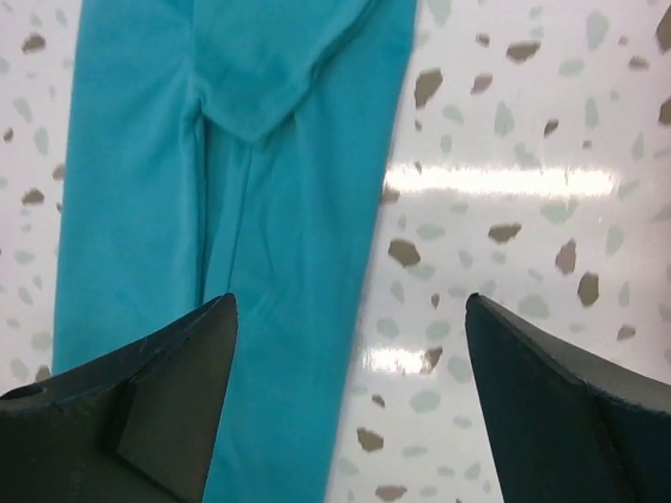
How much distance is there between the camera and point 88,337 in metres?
0.341

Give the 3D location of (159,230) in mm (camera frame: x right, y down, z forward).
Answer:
(-119, -14, 325)

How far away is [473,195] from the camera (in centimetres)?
28.5

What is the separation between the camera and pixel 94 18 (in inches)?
12.50

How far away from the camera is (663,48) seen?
0.840 ft

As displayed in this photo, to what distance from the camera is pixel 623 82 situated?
262 millimetres

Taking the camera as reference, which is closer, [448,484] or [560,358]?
[560,358]

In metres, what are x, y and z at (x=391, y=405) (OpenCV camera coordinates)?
(0.037, 0.101, 0.307)

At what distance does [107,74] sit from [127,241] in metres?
0.113

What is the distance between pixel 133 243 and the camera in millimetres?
329

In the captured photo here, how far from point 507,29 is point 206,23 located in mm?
186

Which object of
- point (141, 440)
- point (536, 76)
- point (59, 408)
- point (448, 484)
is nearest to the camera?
point (59, 408)

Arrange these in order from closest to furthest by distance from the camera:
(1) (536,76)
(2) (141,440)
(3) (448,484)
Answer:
(2) (141,440) → (1) (536,76) → (3) (448,484)

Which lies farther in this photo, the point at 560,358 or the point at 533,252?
the point at 533,252

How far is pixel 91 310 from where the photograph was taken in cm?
33.8

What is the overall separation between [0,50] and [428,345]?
0.360 m

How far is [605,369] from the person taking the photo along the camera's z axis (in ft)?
0.279

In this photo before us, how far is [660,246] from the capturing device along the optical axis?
26.6 cm

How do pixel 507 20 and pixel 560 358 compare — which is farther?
pixel 507 20

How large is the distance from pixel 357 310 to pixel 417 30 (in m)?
0.177

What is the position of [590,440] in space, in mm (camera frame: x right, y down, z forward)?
(39, 29, 70)

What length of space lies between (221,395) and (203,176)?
0.670ft

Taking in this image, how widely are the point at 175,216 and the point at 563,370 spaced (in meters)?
0.284
